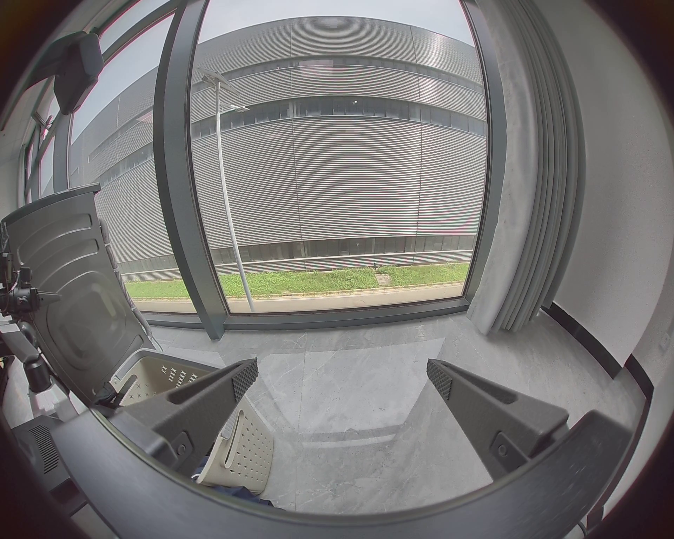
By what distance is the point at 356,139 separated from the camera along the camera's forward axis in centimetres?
64.6

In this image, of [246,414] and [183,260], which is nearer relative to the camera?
[246,414]

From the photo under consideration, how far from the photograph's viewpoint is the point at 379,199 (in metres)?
0.762

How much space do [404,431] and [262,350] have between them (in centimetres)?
68.4

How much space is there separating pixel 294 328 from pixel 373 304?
0.451 meters

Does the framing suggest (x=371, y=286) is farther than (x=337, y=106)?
Yes

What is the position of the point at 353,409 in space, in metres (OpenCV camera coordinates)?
(0.056, 0.485, 0.538)

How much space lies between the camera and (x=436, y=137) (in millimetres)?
645

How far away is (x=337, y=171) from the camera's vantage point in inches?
27.58

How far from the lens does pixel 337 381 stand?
0.644 m

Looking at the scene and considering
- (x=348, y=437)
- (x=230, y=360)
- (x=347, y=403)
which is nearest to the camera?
(x=348, y=437)

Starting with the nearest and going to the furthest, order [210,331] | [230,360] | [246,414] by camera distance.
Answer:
[246,414] → [230,360] → [210,331]

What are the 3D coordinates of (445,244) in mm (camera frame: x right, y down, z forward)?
(572, -134, 878)

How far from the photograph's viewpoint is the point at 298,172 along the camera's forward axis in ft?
2.268

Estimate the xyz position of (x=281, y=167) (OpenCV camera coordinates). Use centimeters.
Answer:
(-23.3, -42.2, 67.4)

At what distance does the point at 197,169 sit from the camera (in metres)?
0.630

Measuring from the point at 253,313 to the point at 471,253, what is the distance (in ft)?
4.241

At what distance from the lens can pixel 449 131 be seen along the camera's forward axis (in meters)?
0.632

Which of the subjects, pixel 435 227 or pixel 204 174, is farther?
pixel 435 227

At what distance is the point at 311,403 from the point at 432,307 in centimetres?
79.3

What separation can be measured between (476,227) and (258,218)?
112.3 cm

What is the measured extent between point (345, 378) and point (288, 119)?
105.8 centimetres

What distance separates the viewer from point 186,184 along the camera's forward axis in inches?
24.01
